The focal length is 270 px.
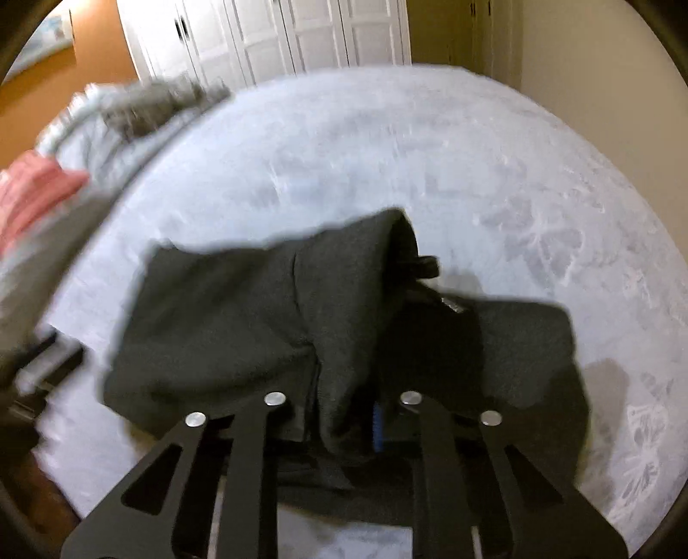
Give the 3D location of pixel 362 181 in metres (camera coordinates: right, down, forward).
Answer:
(0.023, -0.121, 0.310)

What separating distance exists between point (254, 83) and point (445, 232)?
2167 mm

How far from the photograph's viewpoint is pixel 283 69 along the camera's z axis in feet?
4.897

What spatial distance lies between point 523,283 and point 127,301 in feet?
1.402

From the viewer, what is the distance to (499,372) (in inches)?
5.74

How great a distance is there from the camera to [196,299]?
19.1cm

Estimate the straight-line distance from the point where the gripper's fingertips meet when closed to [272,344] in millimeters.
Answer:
49

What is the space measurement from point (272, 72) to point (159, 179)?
5.551 feet

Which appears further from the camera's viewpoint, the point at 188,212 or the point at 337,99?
the point at 337,99

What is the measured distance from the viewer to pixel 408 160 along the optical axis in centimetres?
33.0

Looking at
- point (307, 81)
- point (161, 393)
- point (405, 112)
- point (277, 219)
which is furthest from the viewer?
point (307, 81)

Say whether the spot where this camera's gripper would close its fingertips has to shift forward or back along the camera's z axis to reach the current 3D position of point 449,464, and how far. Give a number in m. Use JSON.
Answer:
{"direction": "back", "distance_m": 0.082}

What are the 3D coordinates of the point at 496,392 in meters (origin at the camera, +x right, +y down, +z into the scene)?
(0.097, 0.072, 0.138)

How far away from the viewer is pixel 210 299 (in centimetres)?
18.8

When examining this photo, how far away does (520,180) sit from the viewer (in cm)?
27.8

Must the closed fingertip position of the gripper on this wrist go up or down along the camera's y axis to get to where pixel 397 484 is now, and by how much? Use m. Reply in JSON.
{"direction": "down", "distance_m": 0.074}

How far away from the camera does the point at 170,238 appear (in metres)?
0.312

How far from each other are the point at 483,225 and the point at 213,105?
4.156 feet

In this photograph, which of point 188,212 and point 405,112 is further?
point 405,112

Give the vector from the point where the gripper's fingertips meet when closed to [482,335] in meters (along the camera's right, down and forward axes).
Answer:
(0.097, 0.002, 0.036)

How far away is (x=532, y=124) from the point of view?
1.365ft

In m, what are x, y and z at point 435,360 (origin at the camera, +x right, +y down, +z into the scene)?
(0.058, 0.051, 0.155)

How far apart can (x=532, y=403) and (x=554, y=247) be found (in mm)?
167

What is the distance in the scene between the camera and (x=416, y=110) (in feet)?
1.544

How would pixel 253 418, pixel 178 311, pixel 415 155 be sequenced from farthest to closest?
pixel 415 155, pixel 178 311, pixel 253 418

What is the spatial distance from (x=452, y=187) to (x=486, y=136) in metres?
0.207

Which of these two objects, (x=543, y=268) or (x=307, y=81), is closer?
(x=543, y=268)
